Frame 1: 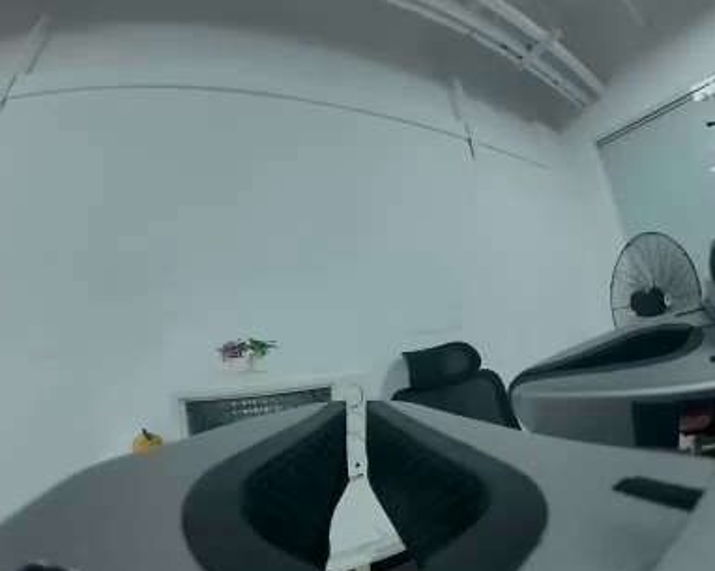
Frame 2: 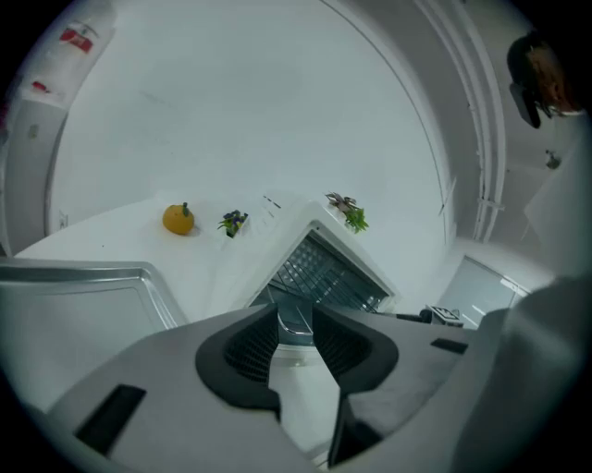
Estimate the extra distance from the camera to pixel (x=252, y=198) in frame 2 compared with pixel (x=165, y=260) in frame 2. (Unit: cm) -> I'd say 24.6 cm.
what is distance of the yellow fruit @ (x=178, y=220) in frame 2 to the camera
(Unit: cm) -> Approximately 33.3 cm.
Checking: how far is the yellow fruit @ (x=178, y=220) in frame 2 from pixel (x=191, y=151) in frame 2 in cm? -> I get 24.1 cm.
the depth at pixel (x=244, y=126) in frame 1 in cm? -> 103.4 cm or so.
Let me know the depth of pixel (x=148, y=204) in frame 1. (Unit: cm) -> Roughly 85.8 cm.
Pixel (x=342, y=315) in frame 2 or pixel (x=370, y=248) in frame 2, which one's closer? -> Pixel (x=342, y=315) in frame 2 is closest.
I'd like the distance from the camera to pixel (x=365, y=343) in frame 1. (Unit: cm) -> Maybe 110.5 cm.
